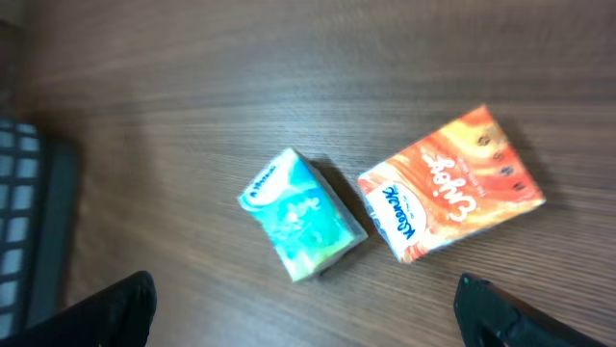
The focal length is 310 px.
[INFO] the spot at column 197, row 42 observed depth: 0.306 metres
[INFO] the spot at column 48, row 197 depth (from camera): 0.373 metres
[INFO] the spot at column 192, row 186 distance from viewpoint: 0.285 metres
[INFO] nearer to lens (the spot at column 459, row 59 / the spot at column 372, row 35): The spot at column 459, row 59
